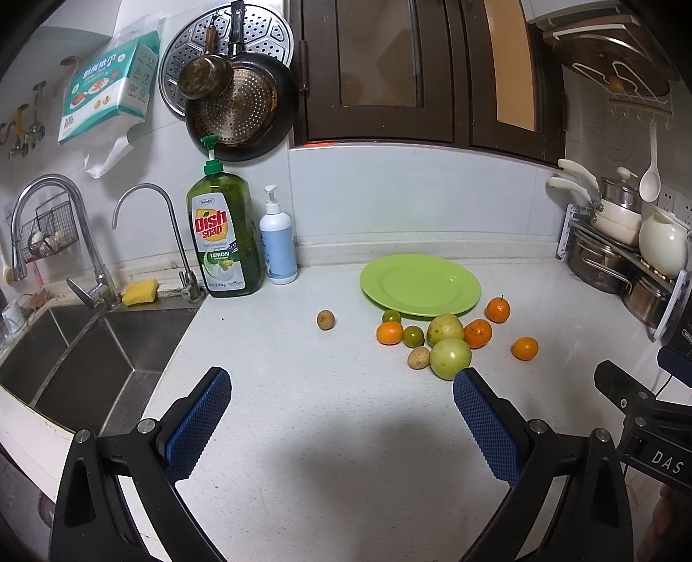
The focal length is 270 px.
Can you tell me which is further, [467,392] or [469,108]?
[469,108]

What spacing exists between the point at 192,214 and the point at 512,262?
0.71m

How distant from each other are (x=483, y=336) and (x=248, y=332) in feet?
1.11

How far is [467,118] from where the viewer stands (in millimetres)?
511

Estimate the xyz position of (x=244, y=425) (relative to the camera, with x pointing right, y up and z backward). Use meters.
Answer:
(-0.109, -0.154, -0.243)

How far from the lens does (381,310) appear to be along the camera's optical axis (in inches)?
16.83

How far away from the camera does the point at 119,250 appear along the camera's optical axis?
1.730 ft

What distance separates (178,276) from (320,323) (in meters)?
0.41

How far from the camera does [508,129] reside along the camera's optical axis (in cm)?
51.9

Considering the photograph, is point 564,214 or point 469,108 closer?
point 469,108

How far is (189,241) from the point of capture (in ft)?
1.76

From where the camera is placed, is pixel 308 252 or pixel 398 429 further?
pixel 308 252

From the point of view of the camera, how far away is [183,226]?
0.52 m

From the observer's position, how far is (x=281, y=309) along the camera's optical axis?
17.27 inches

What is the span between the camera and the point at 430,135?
53.5 centimetres

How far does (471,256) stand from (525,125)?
42.1 centimetres

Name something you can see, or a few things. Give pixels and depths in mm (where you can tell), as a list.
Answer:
- dish soap bottle (223,241): 419 mm
- white pump bottle (278,241): 467 mm
- empty lime-green plate (421,285): 485 mm
- steel sink (70,355)

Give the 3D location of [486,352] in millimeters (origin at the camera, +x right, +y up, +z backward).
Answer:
(196, -98, -329)
